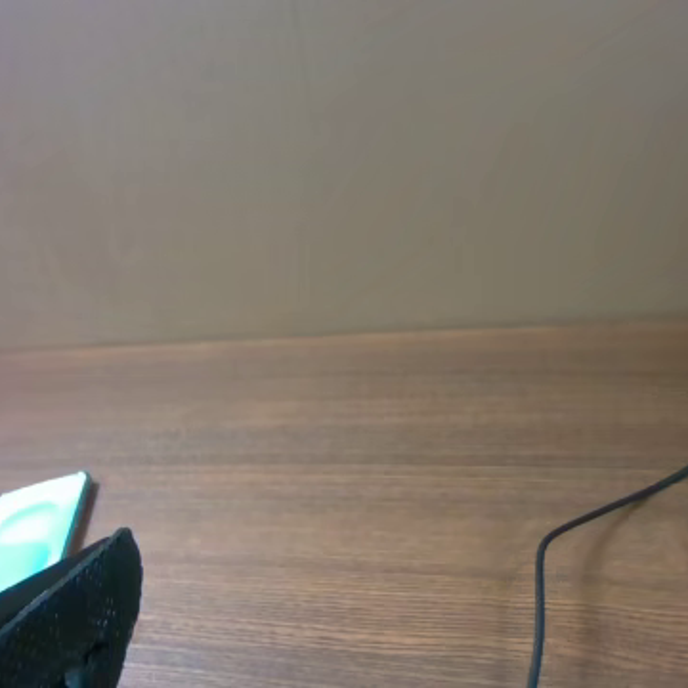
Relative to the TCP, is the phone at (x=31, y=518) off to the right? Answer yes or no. no
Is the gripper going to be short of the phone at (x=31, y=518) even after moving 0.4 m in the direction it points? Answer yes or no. no
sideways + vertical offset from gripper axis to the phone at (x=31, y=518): 0.280 m to the left, 0.212 m down
